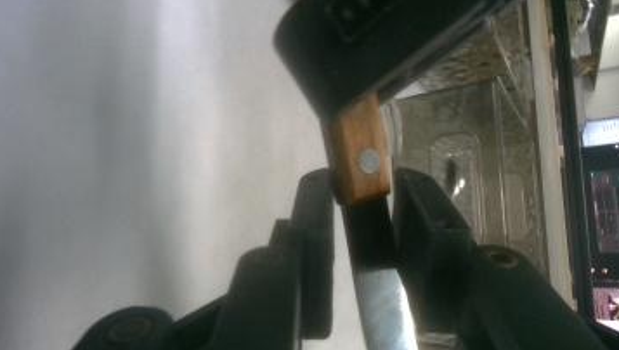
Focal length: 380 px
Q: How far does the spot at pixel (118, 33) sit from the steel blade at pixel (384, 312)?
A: ~10.9 cm.
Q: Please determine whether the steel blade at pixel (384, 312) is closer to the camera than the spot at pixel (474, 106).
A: Yes.
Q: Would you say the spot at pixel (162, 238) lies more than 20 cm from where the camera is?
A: No.
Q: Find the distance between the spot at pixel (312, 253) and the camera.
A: ~7.3 cm.
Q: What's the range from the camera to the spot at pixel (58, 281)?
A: ~9.8 cm.
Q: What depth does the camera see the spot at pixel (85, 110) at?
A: ~10.6 cm.
